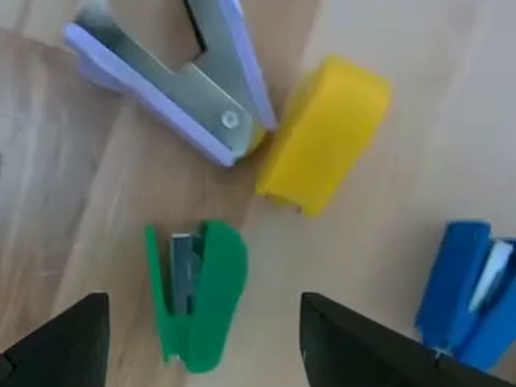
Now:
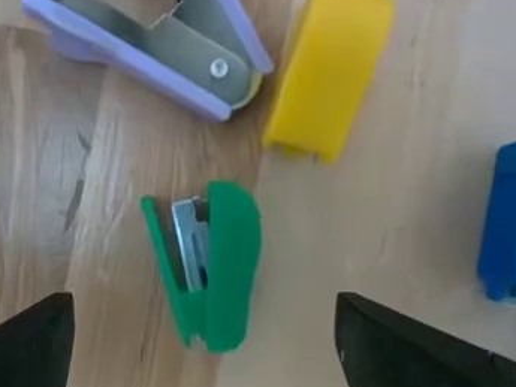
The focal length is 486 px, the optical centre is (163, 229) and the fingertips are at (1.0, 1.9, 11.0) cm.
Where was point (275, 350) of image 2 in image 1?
[240, 373]
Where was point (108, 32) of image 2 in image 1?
[135, 71]
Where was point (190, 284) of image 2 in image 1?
[177, 310]
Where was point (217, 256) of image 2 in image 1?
[205, 288]
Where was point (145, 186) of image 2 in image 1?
[144, 211]
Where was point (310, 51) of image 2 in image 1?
[313, 123]
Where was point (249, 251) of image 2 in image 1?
[233, 288]
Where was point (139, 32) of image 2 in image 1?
[163, 75]
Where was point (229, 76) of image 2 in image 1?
[237, 128]
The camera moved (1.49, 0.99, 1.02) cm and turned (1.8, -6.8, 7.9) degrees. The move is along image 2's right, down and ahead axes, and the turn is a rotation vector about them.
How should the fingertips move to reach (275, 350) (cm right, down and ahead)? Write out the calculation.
In image 1: (240, 373)
Lens distortion: small
Corrected for the turn = (240, 373) rotated by (-1.8, 6.8, -7.9) degrees = (323, 378)
Parallax in x = 323 - 275 = 48 px
Pixels from centre = 323 - 163 = 160 px
Depth = (focal length * move right - pixels from centre * move ahead) / parallax = (486 * 1.49 - 160 * 1.02) / 48 = (724.14 - 163.2) / 48 = 560.94 / 48 = 11.7 cm
Right of the camera = (x - centre x) * depth / focal length = (275 - 163) * 11.7 / 486 = 2.7 cm
Down from the camera = (y - centre y) * depth / focal length = (350 - 229) * 11.7 / 486 = 2.9 cm
From the fingertips = (right, down, depth) - fingertips = (2.7, 2.9, 11.7) - (1.0, 1.9, 11.0) = (1.7, 1.0, 0.7) cm
Between the fingers? maybe
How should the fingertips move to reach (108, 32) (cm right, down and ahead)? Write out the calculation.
In image 1: (135, 71)
Lens distortion: small
Corrected for the turn = (135, 71) rotated by (-1.8, 6.8, -7.9) degrees = (172, 89)
Parallax in x = 172 - 108 = 64 px
Pixels from centre = 172 - 163 = 9 px
Depth = (focal length * move right - pixels from centre * move ahead) / parallax = (486 * 1.49 - 9 * 1.02) / 64 = (724.14 - 9.18) / 64 = 714.96 / 64 = 11.2 cm
Right of the camera = (x - centre x) * depth / focal length = (108 - 163) * 11.2 / 486 = -1.3 cm
Down from the camera = (y - centre y) * depth / focal length = (32 - 229) * 11.2 / 486 = -4.5 cm
From the fingertips = (right, down, depth) - fingertips = (-1.3, -4.5, 11.2) - (1.0, 1.9, 11.0) = (-2.3, -6.4, 0.2) cm
Between the fingers? no
